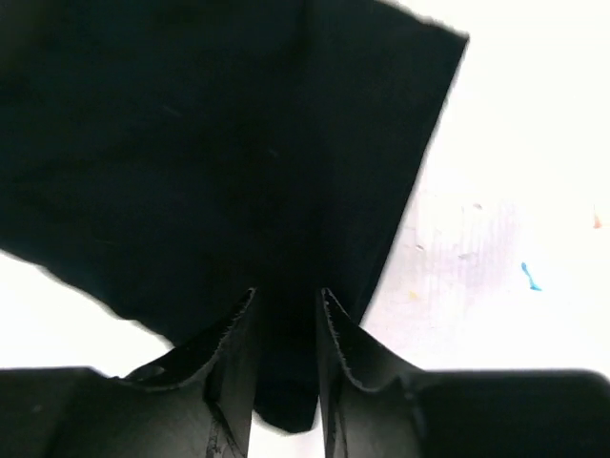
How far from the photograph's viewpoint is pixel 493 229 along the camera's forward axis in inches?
6.63

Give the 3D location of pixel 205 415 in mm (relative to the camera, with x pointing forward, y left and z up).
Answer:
(61, 17, -30)

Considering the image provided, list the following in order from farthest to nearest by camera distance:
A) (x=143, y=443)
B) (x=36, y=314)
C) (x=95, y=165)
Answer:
(x=36, y=314) → (x=95, y=165) → (x=143, y=443)

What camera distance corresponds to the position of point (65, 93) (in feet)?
0.553

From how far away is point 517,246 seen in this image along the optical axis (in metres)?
0.169

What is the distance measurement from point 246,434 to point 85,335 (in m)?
0.149

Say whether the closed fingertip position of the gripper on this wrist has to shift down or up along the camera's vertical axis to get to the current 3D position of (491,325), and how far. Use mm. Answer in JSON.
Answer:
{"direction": "down", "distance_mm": 21}

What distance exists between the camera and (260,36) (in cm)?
15.4

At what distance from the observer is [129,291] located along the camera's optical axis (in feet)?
0.612

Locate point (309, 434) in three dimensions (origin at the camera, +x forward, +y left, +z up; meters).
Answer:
(0.205, 0.001, -0.112)

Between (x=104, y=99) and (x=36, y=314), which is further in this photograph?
(x=36, y=314)

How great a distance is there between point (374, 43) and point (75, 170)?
148 millimetres

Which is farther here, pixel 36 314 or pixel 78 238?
pixel 36 314

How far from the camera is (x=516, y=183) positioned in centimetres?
16.3

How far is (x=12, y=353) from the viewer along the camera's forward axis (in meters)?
0.215

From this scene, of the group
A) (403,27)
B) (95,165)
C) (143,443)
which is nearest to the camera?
(143,443)

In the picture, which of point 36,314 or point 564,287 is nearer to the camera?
point 564,287

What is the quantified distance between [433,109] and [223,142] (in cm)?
9.4

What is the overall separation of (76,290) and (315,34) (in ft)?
0.573

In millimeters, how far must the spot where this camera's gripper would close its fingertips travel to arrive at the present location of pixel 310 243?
34

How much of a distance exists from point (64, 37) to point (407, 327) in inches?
8.15

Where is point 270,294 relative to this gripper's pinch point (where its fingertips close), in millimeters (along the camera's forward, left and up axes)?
(34, 12, -6)

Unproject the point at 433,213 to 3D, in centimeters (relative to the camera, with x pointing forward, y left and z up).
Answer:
(17.0, -5.6, 0.9)

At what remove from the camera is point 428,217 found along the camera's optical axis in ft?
0.559

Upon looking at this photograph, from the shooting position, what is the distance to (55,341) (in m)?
0.210

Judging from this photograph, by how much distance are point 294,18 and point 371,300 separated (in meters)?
0.130

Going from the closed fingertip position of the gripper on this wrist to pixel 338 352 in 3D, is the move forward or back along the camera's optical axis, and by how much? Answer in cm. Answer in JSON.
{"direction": "back", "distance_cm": 6.4}
